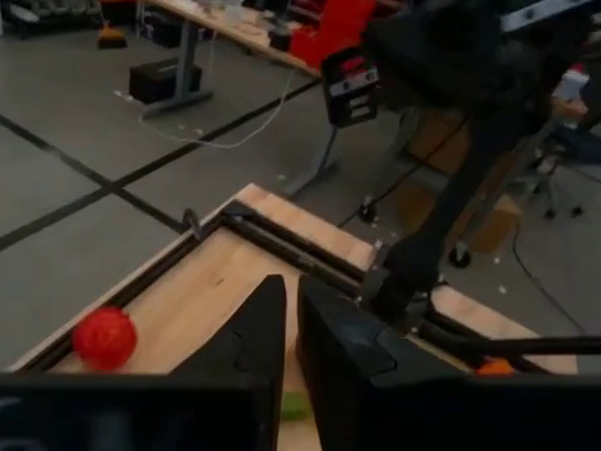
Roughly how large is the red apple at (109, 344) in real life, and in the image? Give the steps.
Physical size ≈ 7.8 cm
Edge pixels: (86, 316), (125, 362)
Apparent size = √((125 − 86)² + (362 − 316)²) = 60 px
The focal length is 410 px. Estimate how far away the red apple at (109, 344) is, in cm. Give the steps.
Depth = focal length × physical size / apparent size = 410 × 7.8 / 60 = 53.3 cm
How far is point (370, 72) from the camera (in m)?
0.31
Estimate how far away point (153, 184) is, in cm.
232.4
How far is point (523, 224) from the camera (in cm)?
292.0
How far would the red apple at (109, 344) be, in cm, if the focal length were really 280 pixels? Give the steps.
Depth = focal length × physical size / apparent size = 280 × 7.8 / 60 = 36.4 cm
